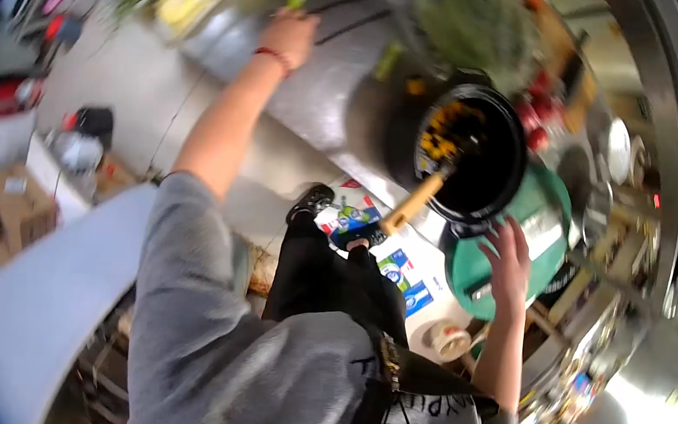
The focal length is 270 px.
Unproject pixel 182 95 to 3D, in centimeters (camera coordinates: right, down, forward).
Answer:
(-84.9, -62.4, 117.0)

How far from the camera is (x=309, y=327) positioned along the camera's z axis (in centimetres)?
24.0

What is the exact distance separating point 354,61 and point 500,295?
465mm

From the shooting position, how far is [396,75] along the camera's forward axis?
1.500ft

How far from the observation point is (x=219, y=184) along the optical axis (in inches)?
11.10

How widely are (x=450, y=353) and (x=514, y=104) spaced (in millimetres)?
1658

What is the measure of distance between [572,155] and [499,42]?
0.513 meters

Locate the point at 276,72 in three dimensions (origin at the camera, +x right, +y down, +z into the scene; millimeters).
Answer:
(-89, -194, 332)

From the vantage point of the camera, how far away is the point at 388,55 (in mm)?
429

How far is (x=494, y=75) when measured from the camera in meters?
0.380

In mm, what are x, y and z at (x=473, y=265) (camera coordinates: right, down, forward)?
(296, 118, 533)

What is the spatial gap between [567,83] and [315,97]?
67.5 centimetres

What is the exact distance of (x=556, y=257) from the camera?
0.610m

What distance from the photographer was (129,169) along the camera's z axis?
44.53 inches

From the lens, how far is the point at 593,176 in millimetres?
590

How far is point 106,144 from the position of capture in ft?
3.691

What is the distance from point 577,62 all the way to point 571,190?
16.30 inches
